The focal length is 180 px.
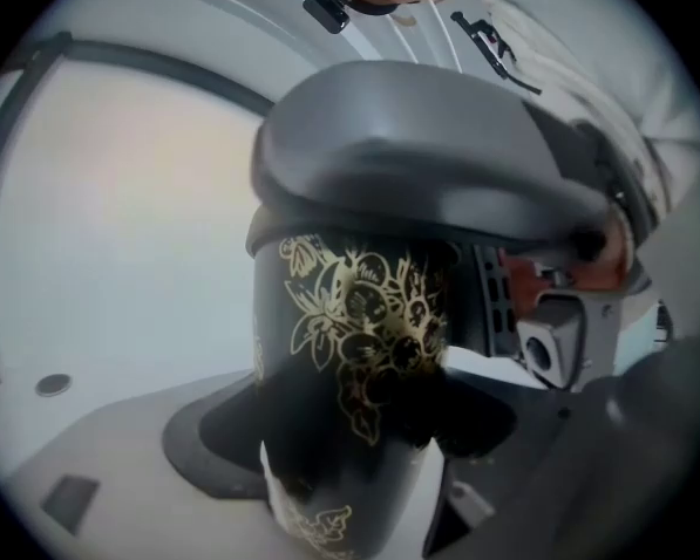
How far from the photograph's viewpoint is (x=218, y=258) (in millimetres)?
585

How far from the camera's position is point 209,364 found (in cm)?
54.2

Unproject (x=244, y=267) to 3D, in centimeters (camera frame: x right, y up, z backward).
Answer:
(-44.2, 5.3, -67.2)

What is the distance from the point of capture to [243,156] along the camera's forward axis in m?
0.616

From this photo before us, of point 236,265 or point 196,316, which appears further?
point 236,265

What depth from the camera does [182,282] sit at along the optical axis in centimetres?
47.8

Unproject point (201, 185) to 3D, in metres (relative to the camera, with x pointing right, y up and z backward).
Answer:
(-0.560, 0.362, -0.500)

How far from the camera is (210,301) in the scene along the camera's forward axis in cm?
56.2

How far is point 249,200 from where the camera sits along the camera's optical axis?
26.32 inches

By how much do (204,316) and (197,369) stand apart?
0.704ft

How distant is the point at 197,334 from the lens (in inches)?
20.39

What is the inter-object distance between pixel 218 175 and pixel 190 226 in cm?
24.2

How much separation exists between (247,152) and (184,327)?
77.9 cm

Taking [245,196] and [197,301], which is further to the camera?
[245,196]

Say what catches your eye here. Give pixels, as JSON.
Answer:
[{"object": "travel cup", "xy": [355, 330]}]

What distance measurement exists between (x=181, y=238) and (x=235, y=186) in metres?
0.305

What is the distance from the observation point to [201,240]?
527mm
